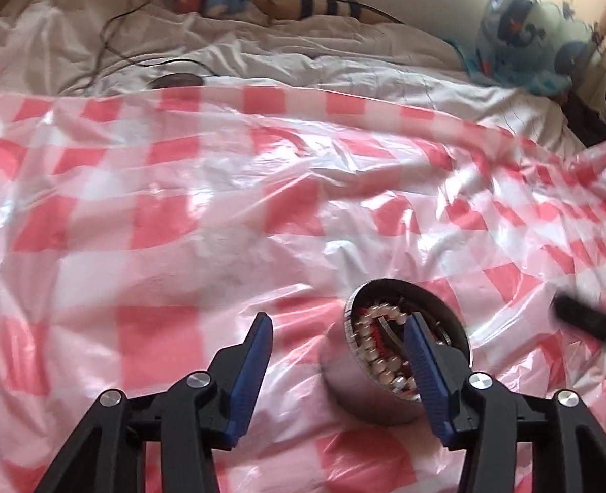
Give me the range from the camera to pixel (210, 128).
33.1 centimetres
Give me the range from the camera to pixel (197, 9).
50.0 centimetres
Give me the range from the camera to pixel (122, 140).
30.7 centimetres
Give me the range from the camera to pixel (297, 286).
23.4 centimetres
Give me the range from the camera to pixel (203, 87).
36.8 centimetres
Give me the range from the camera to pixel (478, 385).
6.9 centimetres
